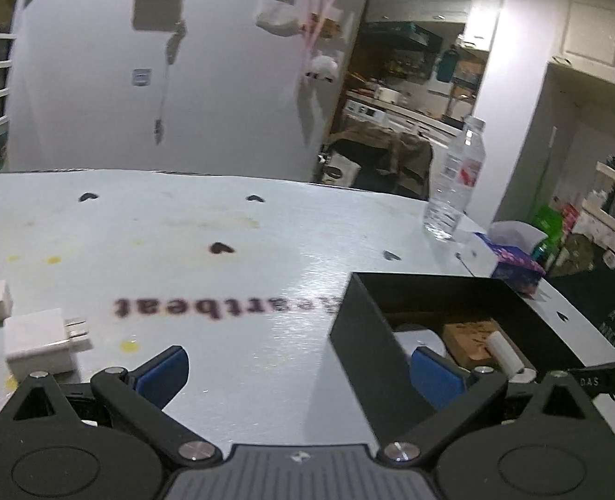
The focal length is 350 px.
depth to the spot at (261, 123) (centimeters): 110.0
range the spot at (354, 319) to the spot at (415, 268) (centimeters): 23.4
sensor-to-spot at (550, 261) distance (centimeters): 145.5
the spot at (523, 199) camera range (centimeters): 164.8
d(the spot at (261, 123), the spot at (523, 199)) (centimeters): 146.6
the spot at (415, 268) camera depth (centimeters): 45.8
